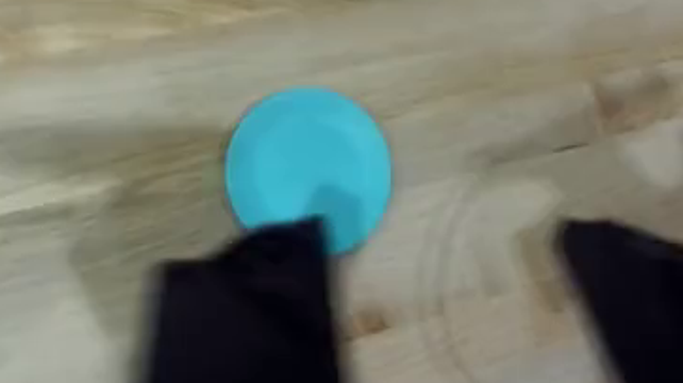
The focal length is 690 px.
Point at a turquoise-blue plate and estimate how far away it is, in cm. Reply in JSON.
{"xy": [306, 155], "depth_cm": 46.7}
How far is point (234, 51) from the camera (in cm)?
46.5
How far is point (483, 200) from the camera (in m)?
0.50
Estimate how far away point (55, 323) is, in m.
0.42
